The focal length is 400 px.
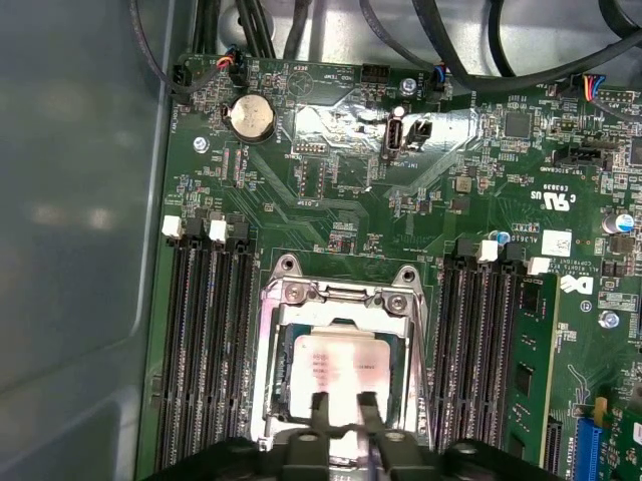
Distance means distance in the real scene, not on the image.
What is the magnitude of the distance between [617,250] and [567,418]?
8.1 centimetres

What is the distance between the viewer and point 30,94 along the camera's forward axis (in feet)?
0.359

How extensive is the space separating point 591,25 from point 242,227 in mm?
200

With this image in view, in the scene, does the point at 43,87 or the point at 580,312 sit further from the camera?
the point at 580,312

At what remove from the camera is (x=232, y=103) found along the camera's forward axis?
7.19 inches

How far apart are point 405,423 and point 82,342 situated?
0.140 m

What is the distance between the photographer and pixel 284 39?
20.5 centimetres

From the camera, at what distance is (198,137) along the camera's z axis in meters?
0.188

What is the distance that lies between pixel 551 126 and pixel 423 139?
0.061 meters

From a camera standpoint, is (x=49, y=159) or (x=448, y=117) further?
(x=448, y=117)

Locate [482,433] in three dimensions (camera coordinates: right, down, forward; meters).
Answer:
(0.074, 0.086, 0.181)

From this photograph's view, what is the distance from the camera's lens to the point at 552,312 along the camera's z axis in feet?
0.498

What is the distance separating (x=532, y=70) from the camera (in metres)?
0.197

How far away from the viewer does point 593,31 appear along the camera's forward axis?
197mm

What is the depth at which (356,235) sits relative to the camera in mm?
186

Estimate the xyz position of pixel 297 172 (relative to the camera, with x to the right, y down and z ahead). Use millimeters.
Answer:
(-11, -34, 188)

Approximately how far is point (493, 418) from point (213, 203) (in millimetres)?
164

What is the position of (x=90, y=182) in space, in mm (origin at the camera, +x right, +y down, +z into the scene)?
(-81, -22, 139)

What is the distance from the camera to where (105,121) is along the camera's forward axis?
14.5 cm

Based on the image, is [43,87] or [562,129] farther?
[562,129]

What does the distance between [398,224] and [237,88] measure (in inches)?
3.96
